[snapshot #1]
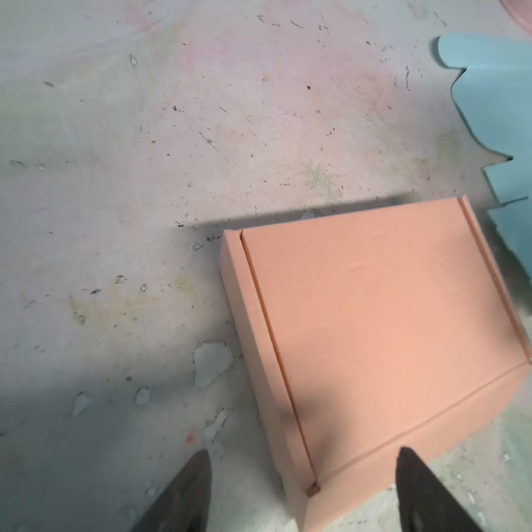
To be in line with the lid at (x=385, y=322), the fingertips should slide 41 mm to the right.
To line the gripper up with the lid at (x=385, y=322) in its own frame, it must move 11 mm up.
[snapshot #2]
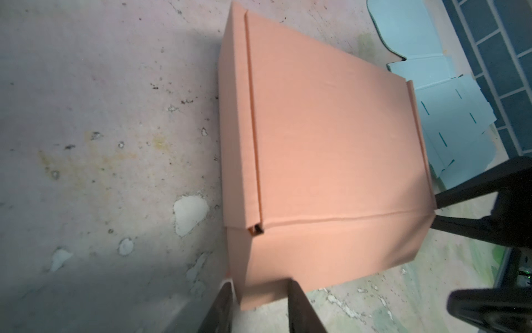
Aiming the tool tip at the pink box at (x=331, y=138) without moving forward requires 43 mm to the right and 61 mm up.
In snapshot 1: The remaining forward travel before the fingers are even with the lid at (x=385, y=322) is 59 mm.
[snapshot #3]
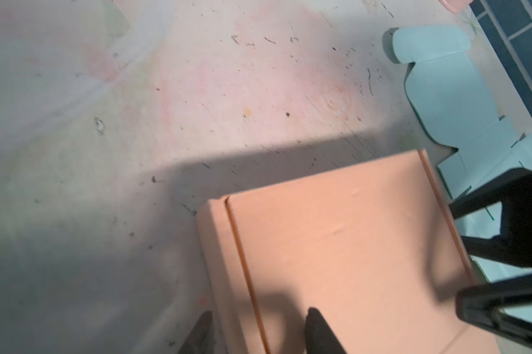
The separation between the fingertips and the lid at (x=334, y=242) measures 49 mm.
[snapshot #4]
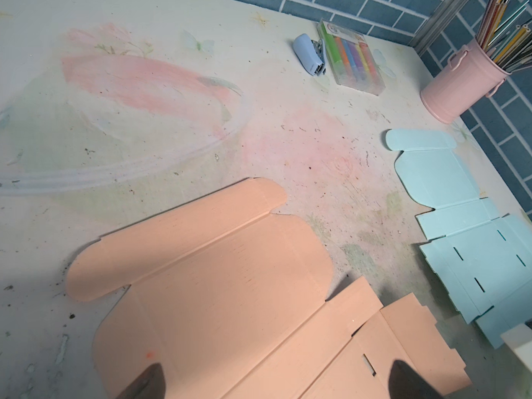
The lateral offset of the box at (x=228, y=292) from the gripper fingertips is 38 mm to the left.
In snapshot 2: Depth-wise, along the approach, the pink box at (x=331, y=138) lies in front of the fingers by 43 mm.
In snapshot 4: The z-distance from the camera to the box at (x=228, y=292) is 225 mm.
